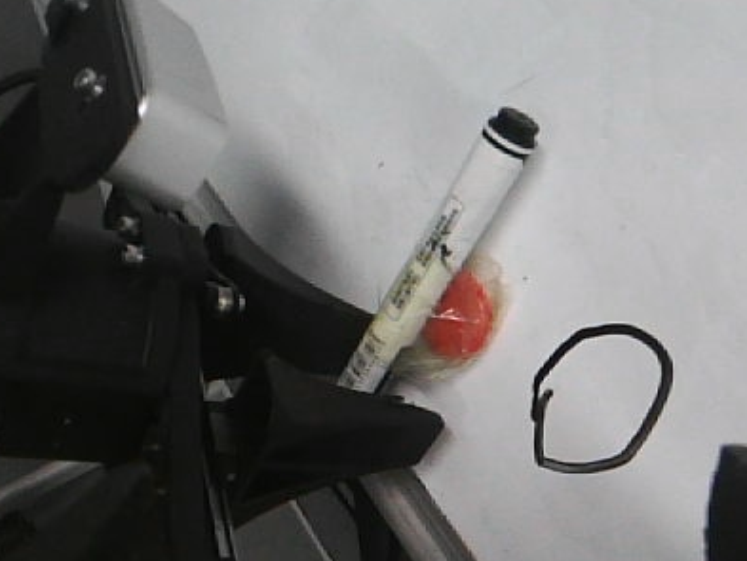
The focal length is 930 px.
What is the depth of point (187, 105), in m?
0.188
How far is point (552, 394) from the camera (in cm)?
27.3
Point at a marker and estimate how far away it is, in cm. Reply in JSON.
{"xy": [493, 168], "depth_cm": 26.0}
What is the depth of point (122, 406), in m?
0.224
